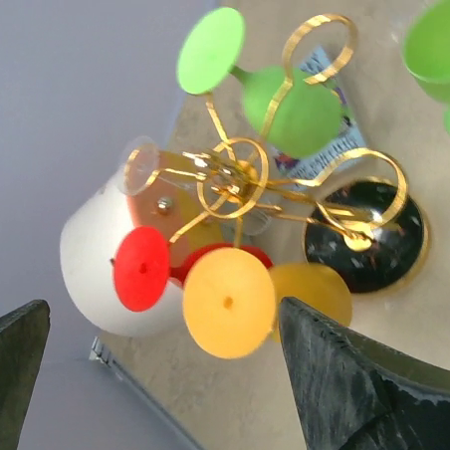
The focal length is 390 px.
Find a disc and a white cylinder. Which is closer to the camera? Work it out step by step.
Disc: pixel (229, 291), depth: about 27.2 cm
White cylinder: pixel (94, 233), depth: about 49.8 cm
Comparison: 27.2 < 49.8
Closer: disc
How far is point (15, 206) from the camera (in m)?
0.690
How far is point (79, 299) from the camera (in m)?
0.524
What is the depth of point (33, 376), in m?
0.133
